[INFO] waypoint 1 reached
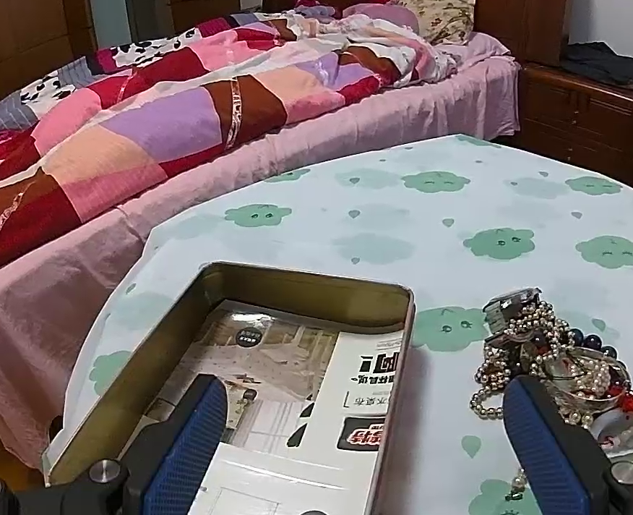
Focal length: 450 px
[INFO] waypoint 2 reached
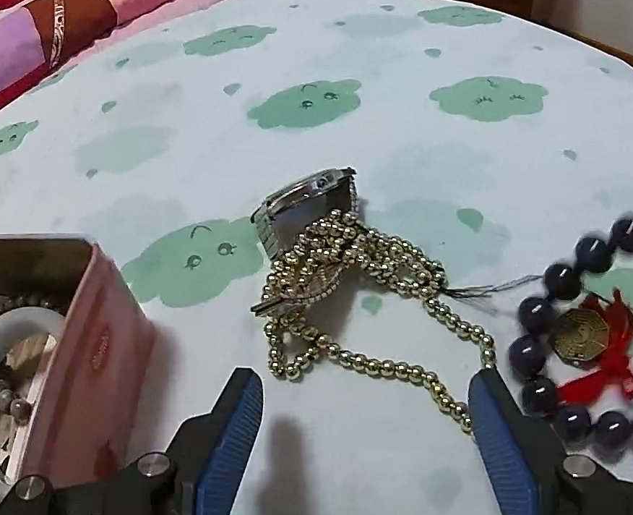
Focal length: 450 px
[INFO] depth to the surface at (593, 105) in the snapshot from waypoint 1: 1.307m
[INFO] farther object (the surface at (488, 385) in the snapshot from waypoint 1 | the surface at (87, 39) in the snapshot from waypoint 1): The surface at (87, 39) in the snapshot from waypoint 1
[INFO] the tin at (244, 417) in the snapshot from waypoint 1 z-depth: 0.253m
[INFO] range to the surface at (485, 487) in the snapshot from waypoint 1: 0.199m
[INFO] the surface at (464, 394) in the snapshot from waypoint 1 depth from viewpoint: 0.253m
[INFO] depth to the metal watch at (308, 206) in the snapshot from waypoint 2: 0.173m
